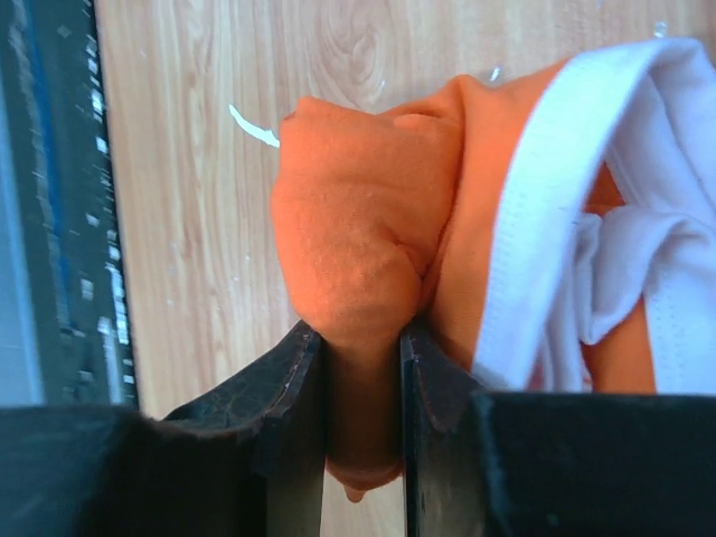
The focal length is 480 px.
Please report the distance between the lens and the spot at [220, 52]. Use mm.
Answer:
199mm, roughly.
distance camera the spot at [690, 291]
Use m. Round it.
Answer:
0.09m, roughly.
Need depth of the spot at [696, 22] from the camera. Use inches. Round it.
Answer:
4in from the camera.
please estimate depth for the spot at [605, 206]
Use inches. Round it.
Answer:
4in from the camera.
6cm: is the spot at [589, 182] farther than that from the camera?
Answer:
yes
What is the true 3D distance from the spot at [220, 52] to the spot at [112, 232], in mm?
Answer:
About 126mm apart.
